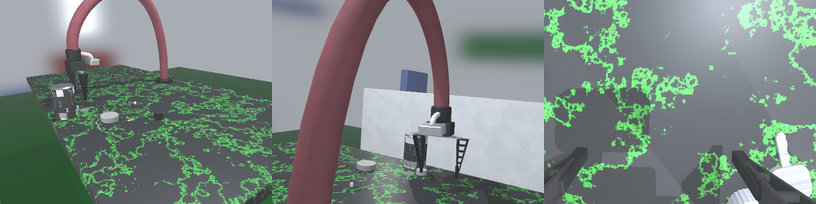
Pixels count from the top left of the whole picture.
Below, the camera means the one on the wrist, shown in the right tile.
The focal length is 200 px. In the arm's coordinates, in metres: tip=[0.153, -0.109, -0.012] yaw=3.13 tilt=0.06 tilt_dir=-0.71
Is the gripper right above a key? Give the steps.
Key: at (792, 170)
Going straight down, the gripper lands at: (661, 137)
Error right in the image ≈ 0.098 m
Error up in the image ≈ -0.019 m
Image right, in the arm's axes = (cos(yaw), sin(yaw)) = (cos(3.13), sin(3.13)) = (-1.000, 0.012)
Image up, in the arm's axes = (-sin(yaw), cos(yaw)) = (-0.012, -1.000)
Move = error right × image right + error up × image up = 0.098 × (-1.000, 0.012) + (-0.019) × (-0.012, -1.000) = (-0.098, 0.020) m
New position = tip + move = (0.153, -0.109) + (-0.098, 0.020) = (0.055, -0.089) m
Length of the move = √((-0.098)² + 0.020²) = 0.100 m
Lined up (within 0.02 m)? 0.100 ≥ 0.02, so no
